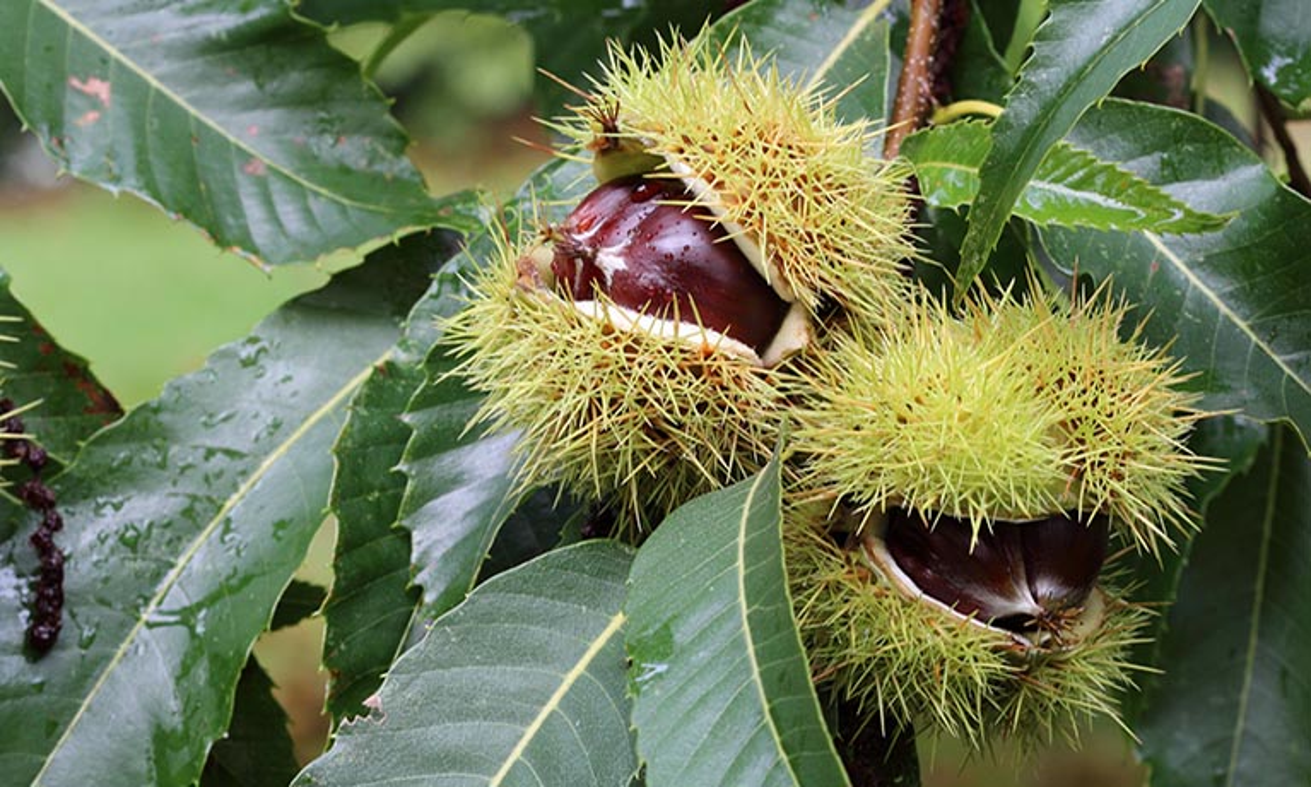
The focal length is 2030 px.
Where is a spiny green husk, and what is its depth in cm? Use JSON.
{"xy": [1000, 416], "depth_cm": 27.9}
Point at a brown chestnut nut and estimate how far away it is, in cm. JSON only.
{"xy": [664, 260], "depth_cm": 28.9}
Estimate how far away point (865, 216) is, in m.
0.295
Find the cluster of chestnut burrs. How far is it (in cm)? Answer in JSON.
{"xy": [860, 390], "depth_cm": 28.3}
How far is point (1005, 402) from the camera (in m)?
0.280
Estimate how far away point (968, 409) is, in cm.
27.7
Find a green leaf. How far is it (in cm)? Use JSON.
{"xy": [375, 502], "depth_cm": 33.2}
